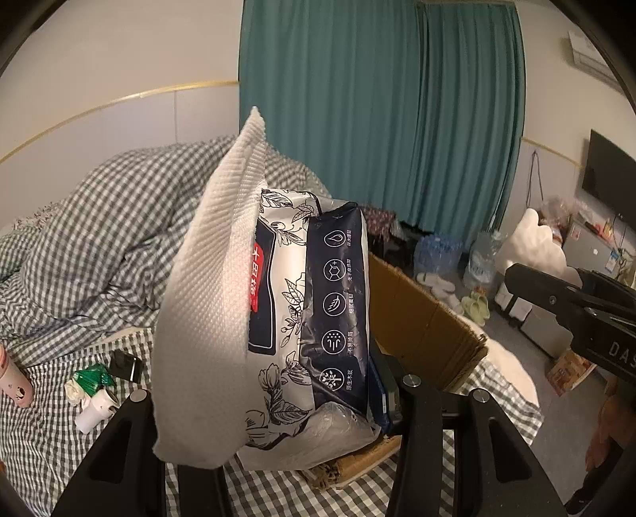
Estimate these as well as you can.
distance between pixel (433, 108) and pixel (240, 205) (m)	2.31
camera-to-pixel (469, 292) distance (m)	1.45
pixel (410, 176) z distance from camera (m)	1.99
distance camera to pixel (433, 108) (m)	1.56
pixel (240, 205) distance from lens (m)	0.08
